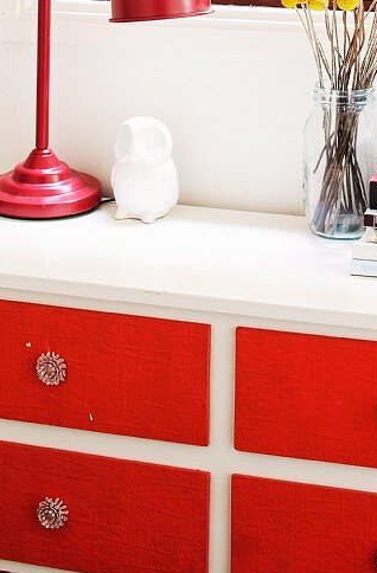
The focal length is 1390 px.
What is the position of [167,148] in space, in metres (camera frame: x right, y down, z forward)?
(-0.04, -0.24, 2.40)

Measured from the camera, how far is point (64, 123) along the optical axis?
2.61m

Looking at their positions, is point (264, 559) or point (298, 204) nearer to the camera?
point (264, 559)

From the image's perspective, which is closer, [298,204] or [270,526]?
[270,526]

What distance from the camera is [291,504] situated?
2041 millimetres

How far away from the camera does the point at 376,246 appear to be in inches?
81.3

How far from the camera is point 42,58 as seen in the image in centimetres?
239

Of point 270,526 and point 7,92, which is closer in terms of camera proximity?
point 270,526

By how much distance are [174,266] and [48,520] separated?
436 mm

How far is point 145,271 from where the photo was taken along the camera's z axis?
2.11 metres

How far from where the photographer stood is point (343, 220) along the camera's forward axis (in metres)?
2.27

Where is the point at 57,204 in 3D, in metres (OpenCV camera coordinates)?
(-0.22, -0.14, 2.38)

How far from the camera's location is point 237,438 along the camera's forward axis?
2.04 m

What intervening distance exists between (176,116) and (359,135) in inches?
16.1

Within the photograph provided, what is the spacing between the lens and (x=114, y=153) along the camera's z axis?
2538mm

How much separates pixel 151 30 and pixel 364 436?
0.90 m

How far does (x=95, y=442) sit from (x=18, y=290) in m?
0.26

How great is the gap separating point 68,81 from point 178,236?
46cm

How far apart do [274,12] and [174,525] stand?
2.94ft

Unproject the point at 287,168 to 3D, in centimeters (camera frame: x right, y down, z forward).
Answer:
(18, -21, 246)

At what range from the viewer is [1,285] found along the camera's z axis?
2.13 m
